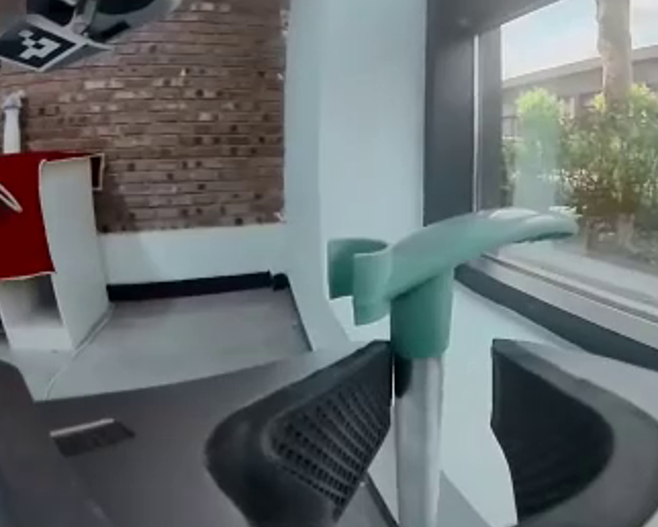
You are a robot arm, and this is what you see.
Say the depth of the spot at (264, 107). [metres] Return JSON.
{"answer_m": 1.56}
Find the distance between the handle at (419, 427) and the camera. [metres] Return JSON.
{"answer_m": 0.11}
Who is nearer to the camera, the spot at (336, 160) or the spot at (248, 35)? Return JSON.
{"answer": "spot at (336, 160)"}
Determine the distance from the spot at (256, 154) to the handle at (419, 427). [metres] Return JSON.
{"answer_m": 1.70}
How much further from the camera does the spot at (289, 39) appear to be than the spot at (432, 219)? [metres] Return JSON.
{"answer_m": 0.65}
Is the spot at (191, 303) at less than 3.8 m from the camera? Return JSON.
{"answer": true}
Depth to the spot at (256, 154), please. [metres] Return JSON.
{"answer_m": 1.64}
